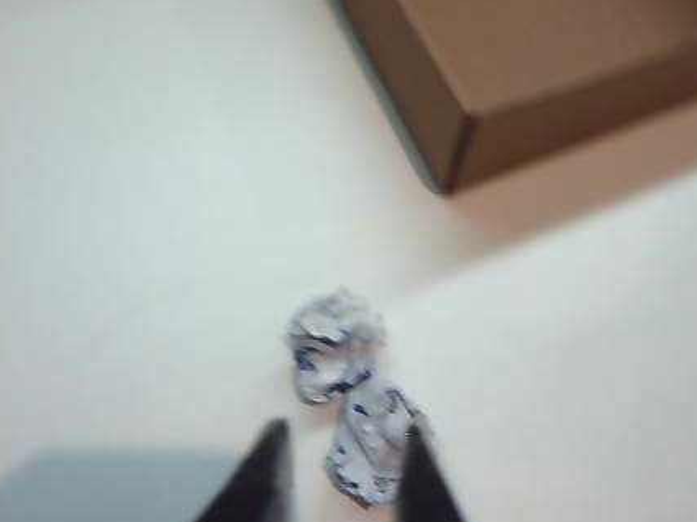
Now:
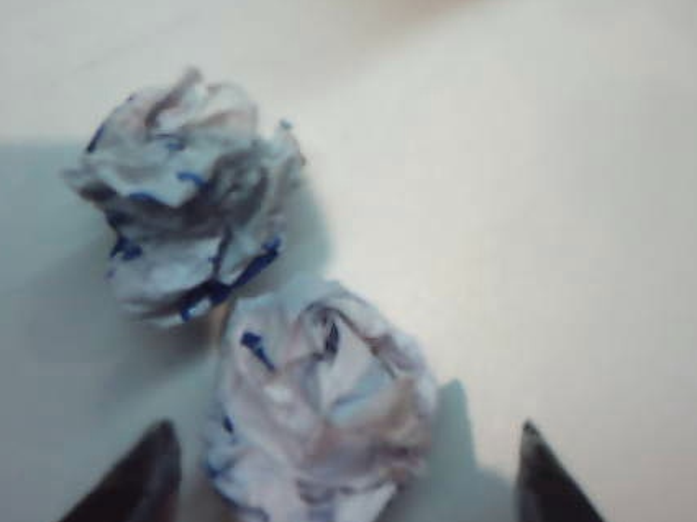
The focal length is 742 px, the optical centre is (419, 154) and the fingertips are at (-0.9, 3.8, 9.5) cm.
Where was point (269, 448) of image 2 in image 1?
[360, 459]
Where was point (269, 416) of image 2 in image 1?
[361, 444]
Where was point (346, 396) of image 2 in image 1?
[398, 432]
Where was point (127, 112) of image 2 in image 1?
[311, 303]
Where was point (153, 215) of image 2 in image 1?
[324, 347]
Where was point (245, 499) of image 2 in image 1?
[348, 480]
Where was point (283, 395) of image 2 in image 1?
[371, 430]
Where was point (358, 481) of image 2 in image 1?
[397, 475]
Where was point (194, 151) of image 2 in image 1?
[344, 320]
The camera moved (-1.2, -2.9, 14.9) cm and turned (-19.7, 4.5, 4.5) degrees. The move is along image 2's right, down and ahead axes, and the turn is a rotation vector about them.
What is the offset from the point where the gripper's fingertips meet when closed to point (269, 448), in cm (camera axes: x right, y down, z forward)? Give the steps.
In image 1: (360, 459)
Lens distortion: small
Corrected for the turn = (360, 459) rotated by (19.7, -4.5, -4.5) degrees = (320, 195)
Parallax in y = 195 − 448 = -253 px
Pixels from centre = 195 − 154 = 41 px
Depth = (focal length × move down − pixels from centre × move ahead) ÷ parallax = (742 × (-2.9) − 41 × 14.9) ÷ (-253) = (-2151.8 − 610.9) ÷ (-253) = -2762.7 ÷ (-253) = 10.9 cm
Right of the camera = (x − centre x) × depth ÷ focal length = (269 − 419) × 10.9 ÷ 742 = -2.2 cm
Down from the camera = (y − centre y) × depth ÷ focal length = (448 − 154) × 10.9 ÷ 742 = 4.3 cm
From the fingertips = (right, down, depth) − fingertips = (-2.2, 4.3, 10.9) − (-0.9, 3.8, 9.5) = (-1.3, 0.5, 1.4) cm
Would closing now pinch that exact spot? maybe
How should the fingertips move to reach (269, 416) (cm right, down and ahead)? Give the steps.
In image 1: (361, 444)
Lens distortion: small
Corrected for the turn = (361, 444) rotated by (19.7, -4.5, -4.5) degrees = (319, 182)
Parallax in y = 182 − 416 = -234 px
Pixels from centre = 182 − 154 = 28 px
Depth = (focal length × move down − pixels from centre × move ahead) ÷ parallax = (742 × (-2.9) − 28 × 14.9) ÷ (-234) = (-2151.8 − 417.2) ÷ (-234) = -2569 ÷ (-234) = 11.0 cm
Right of the camera = (x − centre x) × depth ÷ focal length = (269 − 419) × 11.0 ÷ 742 = -2.2 cm
Down from the camera = (y − centre y) × depth ÷ focal length = (416 − 154) × 11.0 ÷ 742 = 3.9 cm
From the fingertips = (right, down, depth) − fingertips = (-2.2, 3.9, 11.0) − (-0.9, 3.8, 9.5) = (-1.3, 0.1, 1.5) cm
Would closing now pinch that exact spot? maybe
